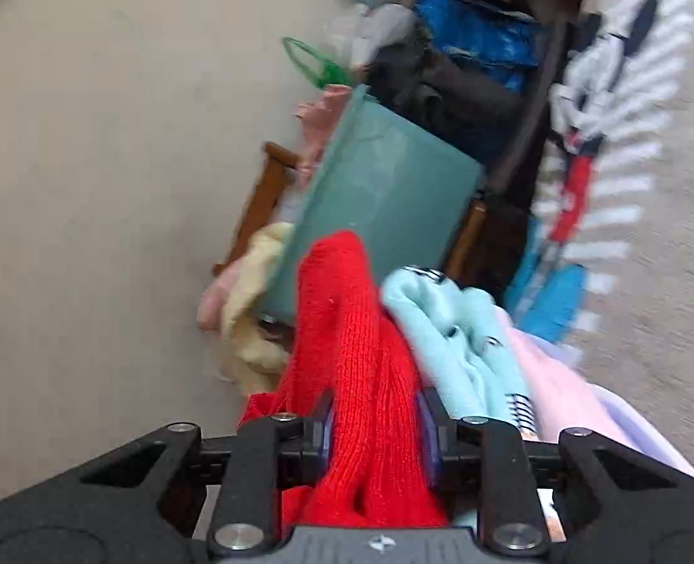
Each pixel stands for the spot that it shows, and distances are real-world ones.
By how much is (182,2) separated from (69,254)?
0.886m

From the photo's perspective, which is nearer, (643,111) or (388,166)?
(643,111)

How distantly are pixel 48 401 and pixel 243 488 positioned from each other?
5.454 feet

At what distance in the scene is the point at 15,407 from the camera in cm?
132.9

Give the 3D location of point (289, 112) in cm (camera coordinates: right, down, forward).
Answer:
(-17.4, -49.5, 132.6)

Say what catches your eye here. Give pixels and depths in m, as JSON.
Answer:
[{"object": "green-handled bag", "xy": [315, 66], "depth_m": 1.086}]

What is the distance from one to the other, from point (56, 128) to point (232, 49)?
2.090 ft

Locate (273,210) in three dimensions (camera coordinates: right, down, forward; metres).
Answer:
(-0.210, -0.203, 1.324)

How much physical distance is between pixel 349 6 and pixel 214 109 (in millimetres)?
527

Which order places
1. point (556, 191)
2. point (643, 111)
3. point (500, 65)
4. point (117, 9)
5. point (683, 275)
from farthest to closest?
point (117, 9), point (500, 65), point (556, 191), point (643, 111), point (683, 275)

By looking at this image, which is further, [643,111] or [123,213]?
[123,213]

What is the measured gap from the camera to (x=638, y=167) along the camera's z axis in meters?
0.263

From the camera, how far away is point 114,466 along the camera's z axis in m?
0.073

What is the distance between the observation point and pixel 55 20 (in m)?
1.252

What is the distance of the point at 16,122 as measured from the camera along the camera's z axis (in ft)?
4.146

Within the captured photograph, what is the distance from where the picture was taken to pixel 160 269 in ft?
4.426

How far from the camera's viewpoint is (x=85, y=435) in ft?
4.492

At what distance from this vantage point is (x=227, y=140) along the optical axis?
1331 mm
